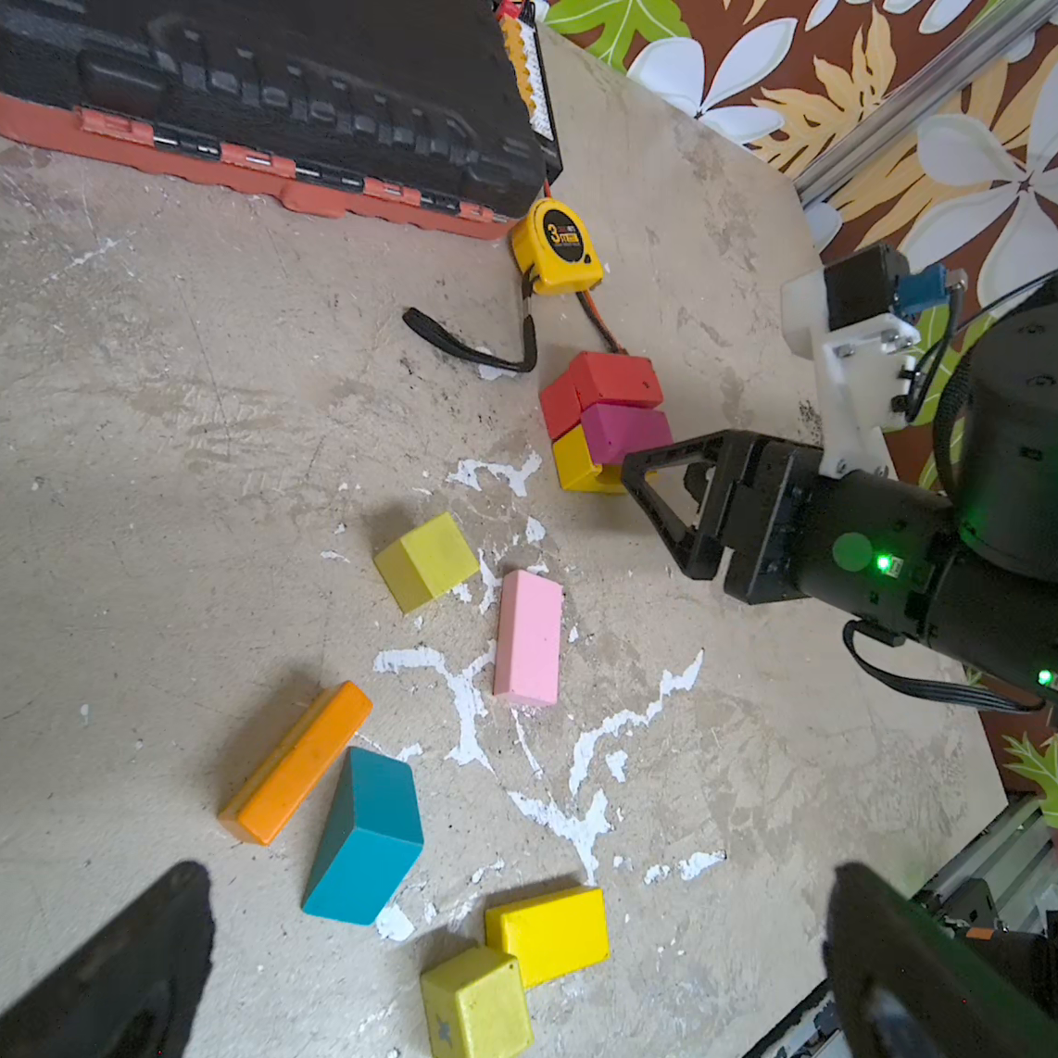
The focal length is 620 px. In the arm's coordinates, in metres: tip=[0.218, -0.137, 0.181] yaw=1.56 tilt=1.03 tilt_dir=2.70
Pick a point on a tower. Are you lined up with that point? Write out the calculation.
Tower: at (617, 429)
Where the gripper would land, going straight down: (235, 878)
Offset right in the image ≈ 0.157 m
Offset up in the image ≈ 0.212 m
Image right, in the arm's axes = (cos(yaw), sin(yaw)) = (cos(1.56), sin(1.56)) = (0.011, 1.000)
Image up, in the arm's axes = (-sin(yaw), cos(yaw)) = (-1.000, 0.011)
Move = offset right × image right + offset up × image up = 0.157 × (0.011, 1.000) + 0.212 × (-1.000, 0.011) = (-0.210, 0.159) m
New position = tip + move = (0.218, -0.137) + (-0.210, 0.159) = (0.008, 0.022) m
Distance to move = √((-0.210)² + 0.159²) = 0.263 m
Lined up (within 0.02 m)? 0.263 ≥ 0.02, so no
